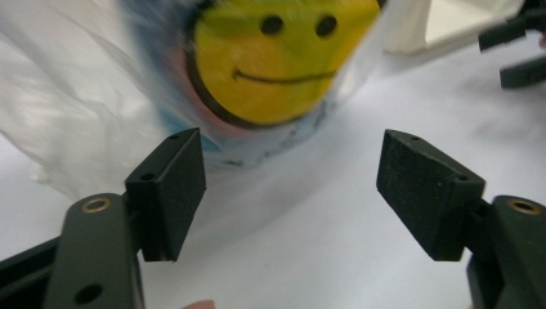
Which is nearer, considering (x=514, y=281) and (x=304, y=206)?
(x=514, y=281)

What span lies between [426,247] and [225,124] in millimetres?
119

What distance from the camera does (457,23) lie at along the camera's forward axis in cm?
44.6

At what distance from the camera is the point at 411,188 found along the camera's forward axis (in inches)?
3.53

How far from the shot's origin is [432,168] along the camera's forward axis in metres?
0.080

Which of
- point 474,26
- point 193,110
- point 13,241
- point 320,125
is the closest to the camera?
point 193,110

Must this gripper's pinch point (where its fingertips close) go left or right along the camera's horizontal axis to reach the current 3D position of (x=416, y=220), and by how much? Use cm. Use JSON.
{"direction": "right", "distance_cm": 4.0}

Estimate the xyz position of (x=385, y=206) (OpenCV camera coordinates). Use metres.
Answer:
(0.088, 0.040, 0.218)

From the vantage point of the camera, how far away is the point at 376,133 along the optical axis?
10.73 inches

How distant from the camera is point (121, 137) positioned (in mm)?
185

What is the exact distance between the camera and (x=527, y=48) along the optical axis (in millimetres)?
410

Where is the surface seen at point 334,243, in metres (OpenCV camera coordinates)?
(0.043, 0.063, 0.196)

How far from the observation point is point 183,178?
89mm

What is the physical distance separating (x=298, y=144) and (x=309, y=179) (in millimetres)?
40

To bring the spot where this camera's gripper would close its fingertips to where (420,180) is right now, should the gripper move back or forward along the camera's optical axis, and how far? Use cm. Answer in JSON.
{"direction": "back", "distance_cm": 2.3}

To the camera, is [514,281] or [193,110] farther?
[193,110]

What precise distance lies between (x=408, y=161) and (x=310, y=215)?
0.127 m

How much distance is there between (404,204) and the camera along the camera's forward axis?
0.093 m

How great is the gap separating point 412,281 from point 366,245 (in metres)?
0.035

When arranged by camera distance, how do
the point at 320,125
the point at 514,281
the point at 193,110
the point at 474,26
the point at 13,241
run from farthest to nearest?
the point at 474,26 → the point at 320,125 → the point at 13,241 → the point at 193,110 → the point at 514,281

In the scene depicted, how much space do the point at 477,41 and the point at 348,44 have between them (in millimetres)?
387

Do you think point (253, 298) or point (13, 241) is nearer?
point (253, 298)

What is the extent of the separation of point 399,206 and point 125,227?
3.30 inches

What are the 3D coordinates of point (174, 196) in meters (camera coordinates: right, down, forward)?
(-0.029, 0.012, 0.081)

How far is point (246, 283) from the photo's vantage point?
17.5 cm

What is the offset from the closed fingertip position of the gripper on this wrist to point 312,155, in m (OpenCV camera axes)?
(0.030, 0.005, 0.141)

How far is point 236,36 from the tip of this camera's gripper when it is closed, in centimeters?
6.3
